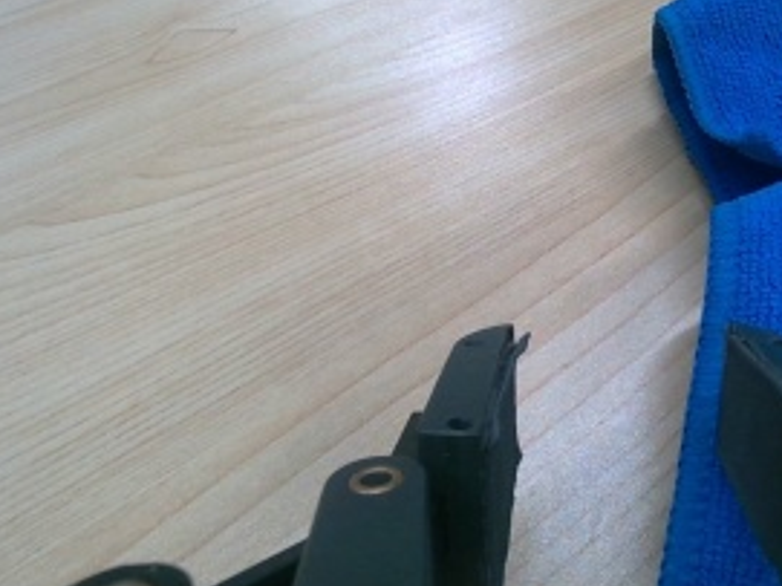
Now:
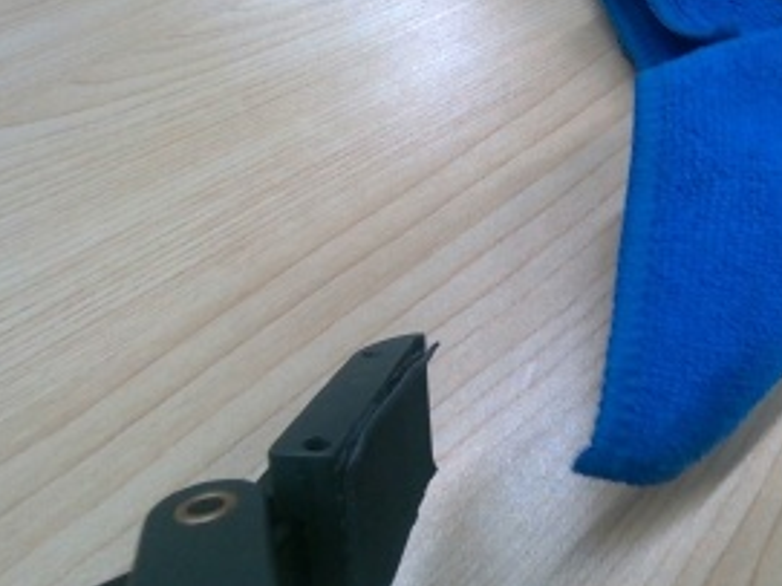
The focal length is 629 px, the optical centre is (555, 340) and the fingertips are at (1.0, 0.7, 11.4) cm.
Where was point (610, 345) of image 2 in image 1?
[675, 497]
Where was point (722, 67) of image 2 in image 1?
out of view
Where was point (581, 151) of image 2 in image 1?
[650, 267]
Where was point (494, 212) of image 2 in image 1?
[560, 333]
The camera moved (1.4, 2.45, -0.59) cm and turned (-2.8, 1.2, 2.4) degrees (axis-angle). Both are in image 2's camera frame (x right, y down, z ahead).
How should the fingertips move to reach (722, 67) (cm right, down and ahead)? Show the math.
In image 1: out of view, so can't triangulate
Depth by eye ≈ 14.9 cm
Right of the camera = (x − centre x) × depth ÷ focal length = (722 − 555) × 14.9 ÷ 629 = 4.0 cm
Down from the camera = (y − centre y) × depth ÷ focal length = (67 − 340) × 14.9 ÷ 629 = -6.5 cm
Offset = (right, down, depth) − fingertips = (4.0, -6.5, 14.9) − (1.0, 0.7, 11.4) = (3.0, -7.2, 3.5) cm
Between the fingers? no
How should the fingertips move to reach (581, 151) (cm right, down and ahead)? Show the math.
In image 1: (650, 267)
Lens distortion: small
Without the rotation = (650, 267) rotated by (2.8, -1.2, -2.4) degrees = (633, 232)
Parallax in y = 232 − 151 = 81 px
Pixels from centre = 232 − 340 = -108 px
Depth = (focal length × move down − pixels from centre × move ahead) ÷ parallax = (629 × 2.45 − (-108) × (-0.59)) ÷ 81 = (1541.05 − 63.72) ÷ 81 = 1477.33 ÷ 81 = 18.2 cm
Right of the camera = (x − centre x) × depth ÷ focal length = (581 − 555) × 18.2 ÷ 629 = 0.8 cm
Down from the camera = (y − centre y) × depth ÷ focal length = (151 − 340) × 18.2 ÷ 629 = -5.5 cm
Offset = (right, down, depth) − fingertips = (0.8, -5.5, 18.2) − (1.0, 0.7, 11.4) = (-0.2, -6.2, 6.8) cm
Between the fingers? no
